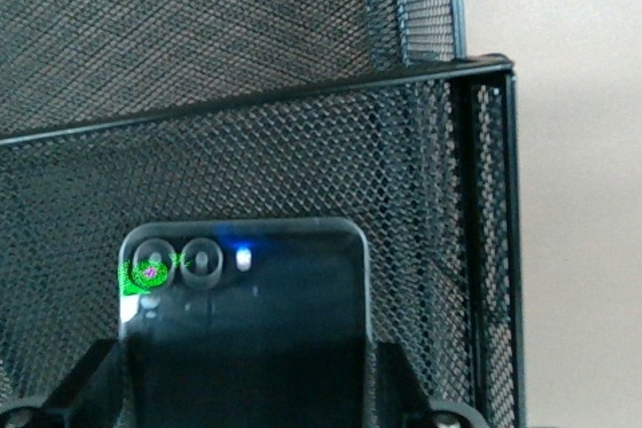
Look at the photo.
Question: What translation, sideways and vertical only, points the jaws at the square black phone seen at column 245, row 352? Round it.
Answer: left: 0.00 m, then up: 0.01 m

